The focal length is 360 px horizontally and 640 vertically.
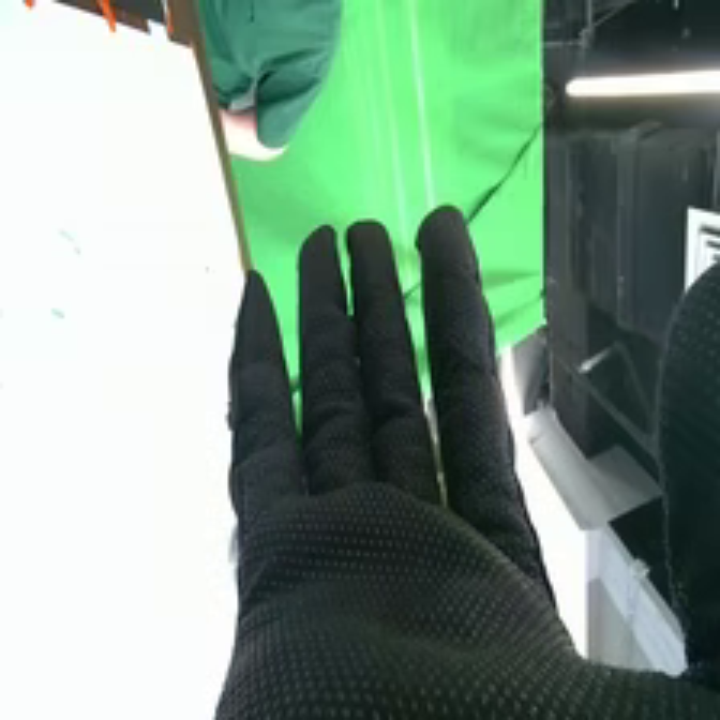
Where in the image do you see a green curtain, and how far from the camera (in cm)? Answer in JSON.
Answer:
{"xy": [480, 98], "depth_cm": 132.6}

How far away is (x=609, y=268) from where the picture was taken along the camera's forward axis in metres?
2.18

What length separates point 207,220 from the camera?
381 mm

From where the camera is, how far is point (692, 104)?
5.578ft

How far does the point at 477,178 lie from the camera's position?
1.36 m

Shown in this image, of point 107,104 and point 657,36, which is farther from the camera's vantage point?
point 657,36

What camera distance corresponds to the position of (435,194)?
1349mm

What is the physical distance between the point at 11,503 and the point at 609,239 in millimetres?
2601

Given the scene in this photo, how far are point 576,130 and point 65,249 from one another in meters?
2.69

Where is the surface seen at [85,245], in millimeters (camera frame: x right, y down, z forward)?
(-153, -34, 198)

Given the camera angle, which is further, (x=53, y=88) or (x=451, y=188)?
(x=451, y=188)

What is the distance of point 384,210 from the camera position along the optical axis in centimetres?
134.5

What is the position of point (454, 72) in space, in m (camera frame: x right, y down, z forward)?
(0.330, -0.579, 1.308)

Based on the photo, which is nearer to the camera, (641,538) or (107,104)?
(107,104)

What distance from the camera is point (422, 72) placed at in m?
1.30

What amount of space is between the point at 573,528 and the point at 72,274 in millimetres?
2919

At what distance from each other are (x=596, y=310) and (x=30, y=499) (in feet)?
9.35

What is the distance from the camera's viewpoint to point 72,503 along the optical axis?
0.17 metres
